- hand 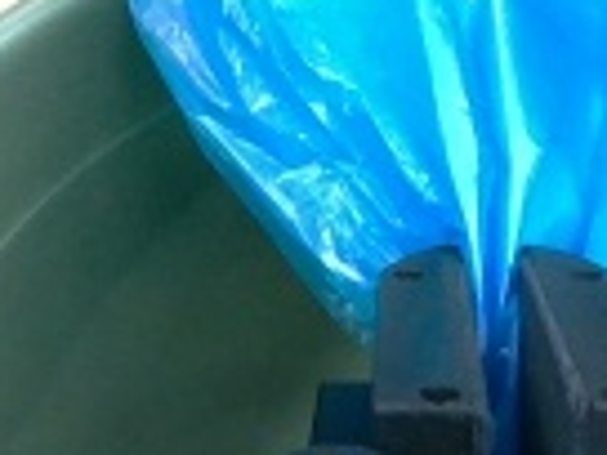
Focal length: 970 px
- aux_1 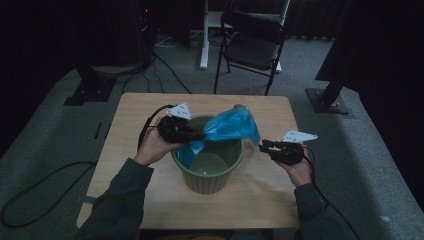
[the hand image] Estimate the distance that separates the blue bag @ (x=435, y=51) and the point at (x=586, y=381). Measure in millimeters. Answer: 65 millimeters.
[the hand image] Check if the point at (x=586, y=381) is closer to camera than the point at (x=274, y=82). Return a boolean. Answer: True
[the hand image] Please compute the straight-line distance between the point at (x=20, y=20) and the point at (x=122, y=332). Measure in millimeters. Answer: 65 millimeters.
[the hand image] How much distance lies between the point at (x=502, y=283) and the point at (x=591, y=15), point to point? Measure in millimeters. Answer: 45 millimeters.
